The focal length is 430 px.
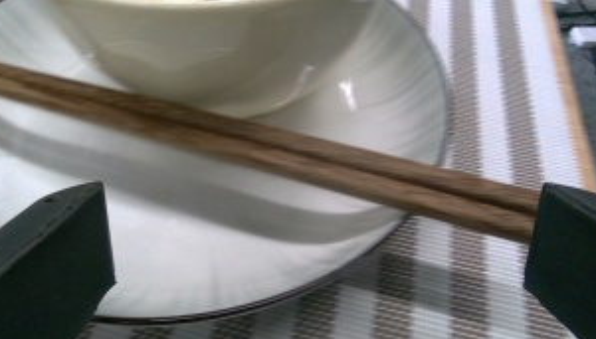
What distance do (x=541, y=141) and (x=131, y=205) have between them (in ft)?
0.525

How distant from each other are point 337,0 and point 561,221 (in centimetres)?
7.1

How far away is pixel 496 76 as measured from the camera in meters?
0.202

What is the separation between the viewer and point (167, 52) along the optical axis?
0.356 ft

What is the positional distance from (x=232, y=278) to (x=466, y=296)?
7.3 centimetres

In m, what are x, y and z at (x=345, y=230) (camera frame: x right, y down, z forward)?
(0.014, 0.018, 0.130)

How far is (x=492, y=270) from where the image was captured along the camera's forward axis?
14.2cm

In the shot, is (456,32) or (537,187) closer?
(537,187)

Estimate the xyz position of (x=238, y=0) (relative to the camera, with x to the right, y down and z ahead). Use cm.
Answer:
(-1.3, -3.8, 9.6)

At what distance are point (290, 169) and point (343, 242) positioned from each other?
0.030m

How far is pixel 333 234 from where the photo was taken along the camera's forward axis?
5.17 inches

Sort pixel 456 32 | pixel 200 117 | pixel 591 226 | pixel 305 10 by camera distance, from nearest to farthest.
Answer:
1. pixel 591 226
2. pixel 305 10
3. pixel 200 117
4. pixel 456 32

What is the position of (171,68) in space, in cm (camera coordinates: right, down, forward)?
(-3.4, -2.7, 11.5)

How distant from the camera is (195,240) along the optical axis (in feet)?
0.439

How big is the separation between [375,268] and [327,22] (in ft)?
0.252

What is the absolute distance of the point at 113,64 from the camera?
12.1cm

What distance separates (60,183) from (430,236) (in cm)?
12.8

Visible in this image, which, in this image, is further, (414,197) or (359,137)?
(359,137)

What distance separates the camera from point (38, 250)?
0.063 meters

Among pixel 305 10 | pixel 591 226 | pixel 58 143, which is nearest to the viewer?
pixel 591 226

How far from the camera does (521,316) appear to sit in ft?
0.435

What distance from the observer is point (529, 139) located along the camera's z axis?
0.178 meters

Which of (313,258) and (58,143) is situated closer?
(313,258)
